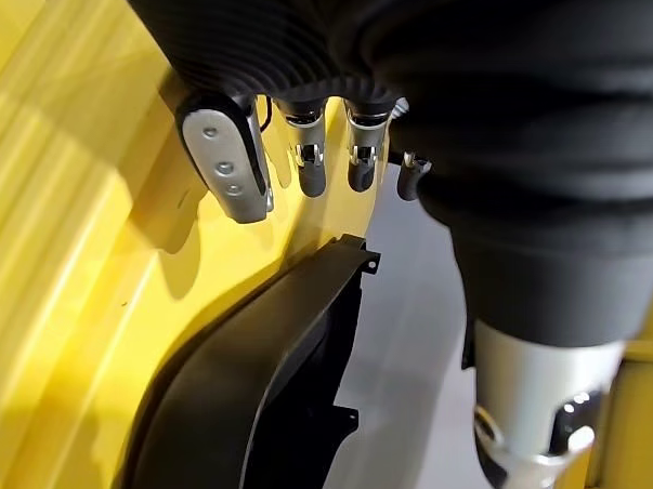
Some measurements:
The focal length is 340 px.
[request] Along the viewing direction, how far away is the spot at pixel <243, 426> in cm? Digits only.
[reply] 14.2
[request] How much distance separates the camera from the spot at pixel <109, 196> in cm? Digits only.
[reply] 12.6
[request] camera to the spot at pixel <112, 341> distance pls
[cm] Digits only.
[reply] 13.4
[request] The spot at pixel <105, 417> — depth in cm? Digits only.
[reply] 13.6
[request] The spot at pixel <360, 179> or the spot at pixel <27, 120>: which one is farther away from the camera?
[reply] spot at pixel <360, 179>
